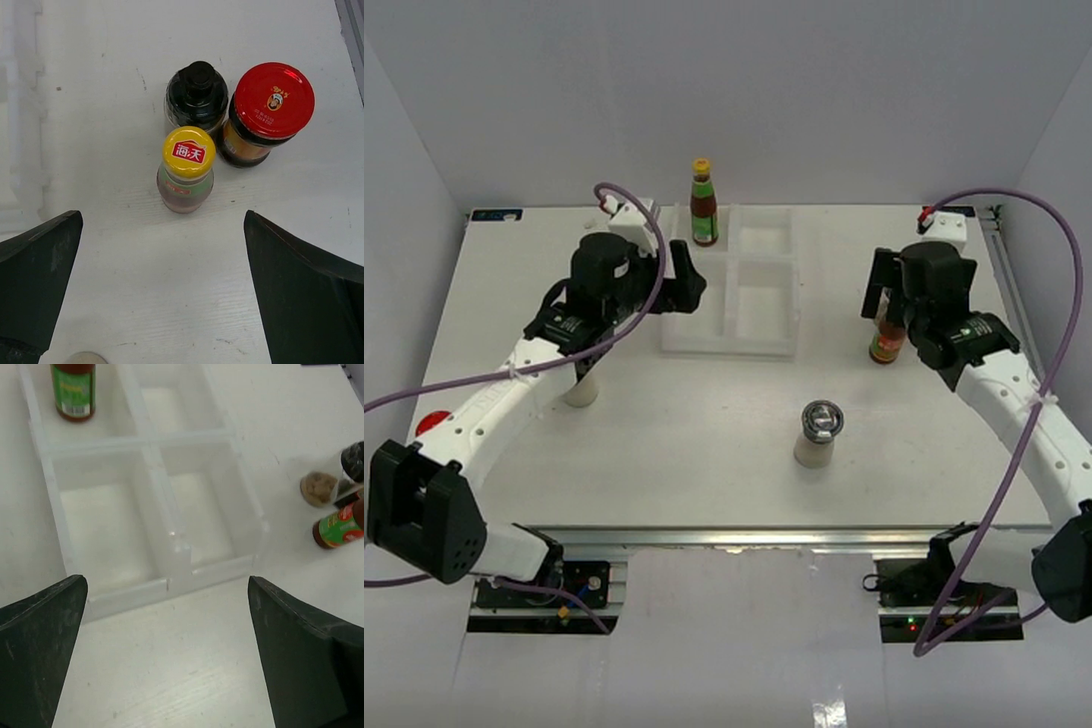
(1) What is the distance between the camera and the red jar lid at (274,89)? Round it.
Solution: Its depth is about 25 centimeters.
(2) What is the distance between the camera and the yellow bottle cap at (189,152)? Round it.
Solution: Its depth is about 18 centimeters.
(3) What is the distance between the camera and the table at (182,288)? Round it.
Solution: Its depth is about 35 centimeters.
(4) What is the distance between the camera and the spot at pixel (317,88)? Round it.
Solution: Its depth is about 39 centimeters.
(5) What is the distance between the camera and the spot at pixel (135,214)? Round it.
Solution: Its depth is about 36 centimeters.
(6) What is the distance between the camera and the spot at pixel (279,277)? Round it.
Solution: Its depth is about 10 centimeters.
(7) Quick check: how far is the yellow bottle cap at (189,152) from the red jar lid at (274,89)? Round it.
Solution: About 11 centimeters, straight-line.
(8) Determine the distance from the spot at pixel (317,88) to the table at (182,288). Round it.
Solution: Roughly 31 centimeters.
